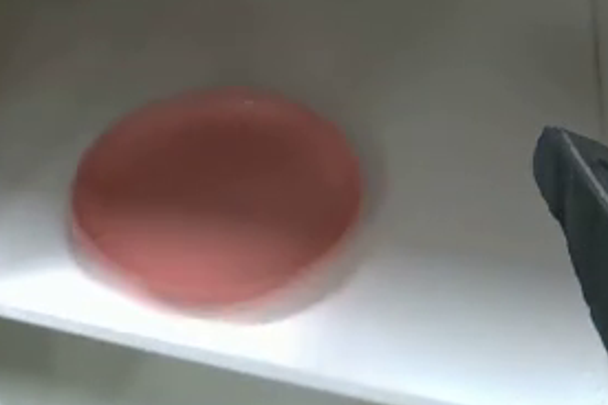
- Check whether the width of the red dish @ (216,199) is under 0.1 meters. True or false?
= False.
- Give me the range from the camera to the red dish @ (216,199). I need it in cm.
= 44.7
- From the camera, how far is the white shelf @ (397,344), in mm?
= 389
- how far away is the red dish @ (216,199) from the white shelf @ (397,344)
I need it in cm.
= 13.7
